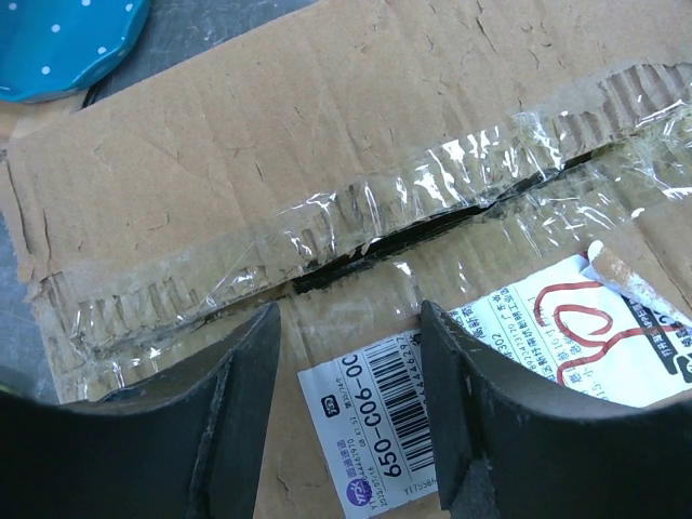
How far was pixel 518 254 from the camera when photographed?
14.0cm

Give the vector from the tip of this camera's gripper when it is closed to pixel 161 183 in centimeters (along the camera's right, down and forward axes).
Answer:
(-6.6, -4.6, 0.1)

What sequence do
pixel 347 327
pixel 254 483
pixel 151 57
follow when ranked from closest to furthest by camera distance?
pixel 254 483 < pixel 347 327 < pixel 151 57

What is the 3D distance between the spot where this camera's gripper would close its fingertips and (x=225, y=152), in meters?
0.072

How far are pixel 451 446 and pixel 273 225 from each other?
8.8 centimetres

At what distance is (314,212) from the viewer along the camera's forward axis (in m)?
0.144

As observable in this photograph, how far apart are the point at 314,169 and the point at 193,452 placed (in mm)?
100

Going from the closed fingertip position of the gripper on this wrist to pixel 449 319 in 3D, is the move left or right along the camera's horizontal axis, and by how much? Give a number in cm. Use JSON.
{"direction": "right", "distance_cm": 3.1}

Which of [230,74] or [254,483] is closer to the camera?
[254,483]

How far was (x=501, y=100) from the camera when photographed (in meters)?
0.143

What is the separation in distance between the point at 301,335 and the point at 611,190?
0.378ft

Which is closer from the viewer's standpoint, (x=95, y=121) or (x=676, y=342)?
(x=676, y=342)

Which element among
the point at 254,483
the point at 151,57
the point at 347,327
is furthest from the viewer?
the point at 151,57

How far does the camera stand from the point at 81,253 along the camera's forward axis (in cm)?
14.7

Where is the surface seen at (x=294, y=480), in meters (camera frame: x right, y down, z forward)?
(-0.018, 0.070, 0.135)

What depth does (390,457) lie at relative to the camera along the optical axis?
13.3 cm

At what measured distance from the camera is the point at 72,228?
0.149 m

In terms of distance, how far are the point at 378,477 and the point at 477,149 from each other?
11.1 centimetres

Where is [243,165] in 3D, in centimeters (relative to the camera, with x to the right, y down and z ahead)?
(-3.8, -3.4, 14.9)

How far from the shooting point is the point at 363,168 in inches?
5.69

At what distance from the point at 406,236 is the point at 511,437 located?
0.306 feet

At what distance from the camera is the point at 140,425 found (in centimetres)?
5.4

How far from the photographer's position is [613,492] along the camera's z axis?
0.043m

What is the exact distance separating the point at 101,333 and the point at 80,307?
0.039 feet

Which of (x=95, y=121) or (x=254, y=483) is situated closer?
(x=254, y=483)

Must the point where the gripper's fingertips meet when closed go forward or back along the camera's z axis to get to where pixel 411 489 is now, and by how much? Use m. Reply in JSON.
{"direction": "back", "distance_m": 0.018}

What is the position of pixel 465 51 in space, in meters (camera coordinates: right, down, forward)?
(0.039, -0.073, 0.147)
